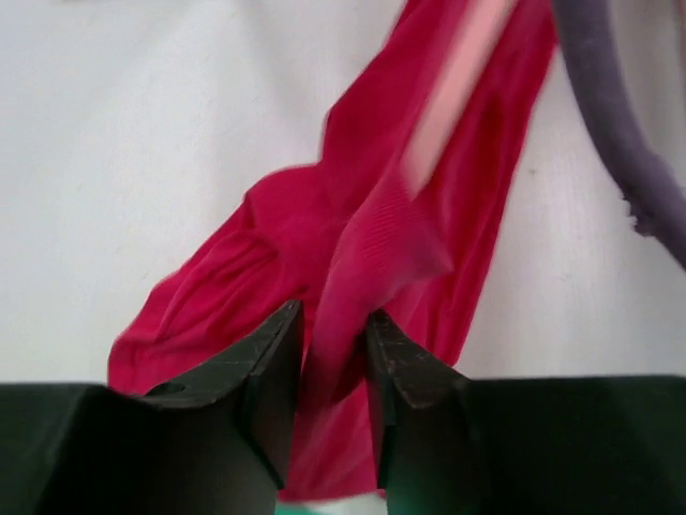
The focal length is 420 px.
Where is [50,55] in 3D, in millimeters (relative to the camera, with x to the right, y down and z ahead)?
(-309, -218, 435)

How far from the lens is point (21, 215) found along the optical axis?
428mm

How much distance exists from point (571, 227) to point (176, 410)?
13.43 inches

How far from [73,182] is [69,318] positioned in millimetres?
135

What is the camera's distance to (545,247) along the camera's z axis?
1.063ft

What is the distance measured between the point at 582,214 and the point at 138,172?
39.5 cm

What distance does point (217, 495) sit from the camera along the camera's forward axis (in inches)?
2.49

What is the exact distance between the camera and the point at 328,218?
329 millimetres

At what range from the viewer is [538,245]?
32.5 cm

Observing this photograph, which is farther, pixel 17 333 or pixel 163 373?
pixel 17 333

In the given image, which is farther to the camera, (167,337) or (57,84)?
(57,84)

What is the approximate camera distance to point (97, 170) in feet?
1.357

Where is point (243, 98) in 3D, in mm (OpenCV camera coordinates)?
(-95, -153, 387)

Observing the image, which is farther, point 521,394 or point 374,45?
point 374,45

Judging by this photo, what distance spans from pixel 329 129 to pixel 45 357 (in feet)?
1.167

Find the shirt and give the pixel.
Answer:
(369, 258)

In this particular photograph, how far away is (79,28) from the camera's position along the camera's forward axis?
43.0 centimetres

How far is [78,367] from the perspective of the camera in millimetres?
402
